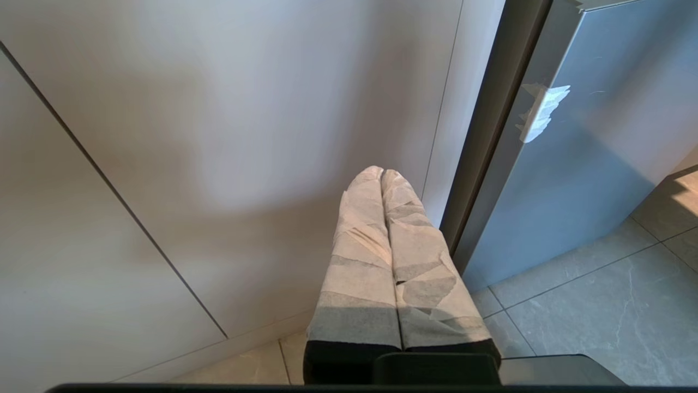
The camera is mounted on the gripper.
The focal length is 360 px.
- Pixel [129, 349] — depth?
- Around 659 mm.
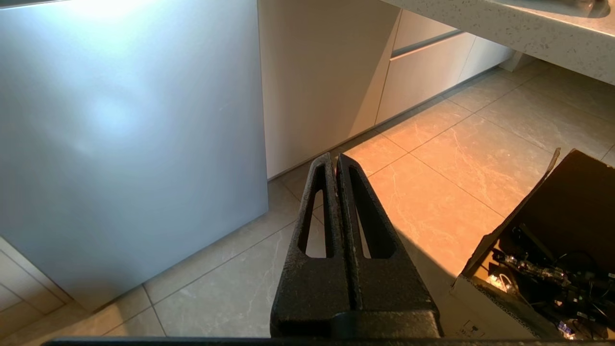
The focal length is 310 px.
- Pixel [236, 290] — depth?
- Around 963 mm.
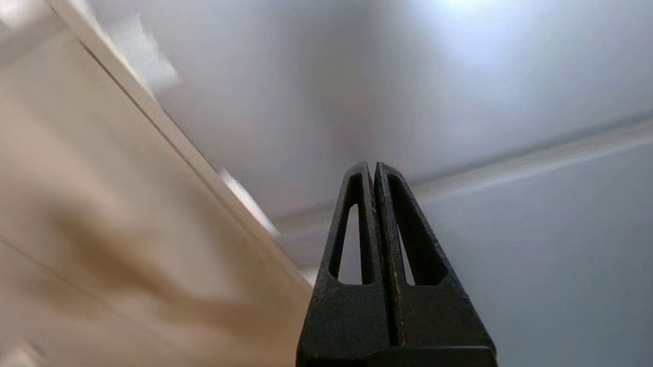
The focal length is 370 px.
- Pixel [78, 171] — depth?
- Around 537 mm.
